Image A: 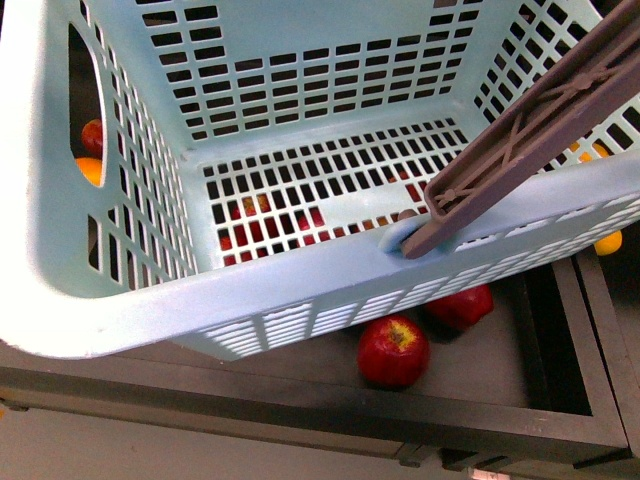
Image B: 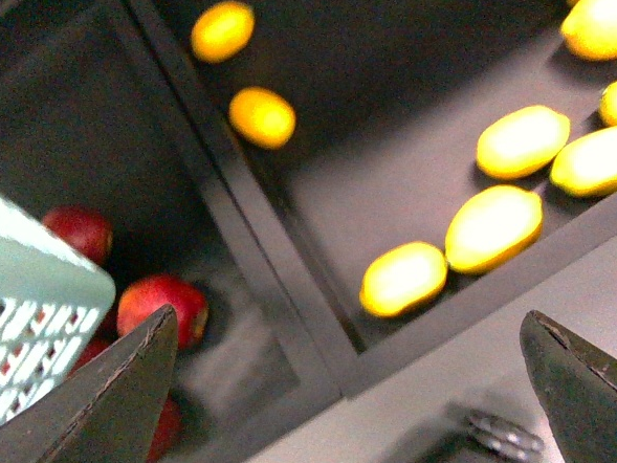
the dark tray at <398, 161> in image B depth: 43.4 centimetres.
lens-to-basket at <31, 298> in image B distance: 23.7 centimetres.
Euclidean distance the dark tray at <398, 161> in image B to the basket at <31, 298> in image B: 33.8 centimetres.
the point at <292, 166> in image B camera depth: 46.4 centimetres.
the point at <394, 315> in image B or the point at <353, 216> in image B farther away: The point at <353, 216> in image B.
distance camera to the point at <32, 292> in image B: 23.6 centimetres.
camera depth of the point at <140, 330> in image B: 8.7 centimetres.
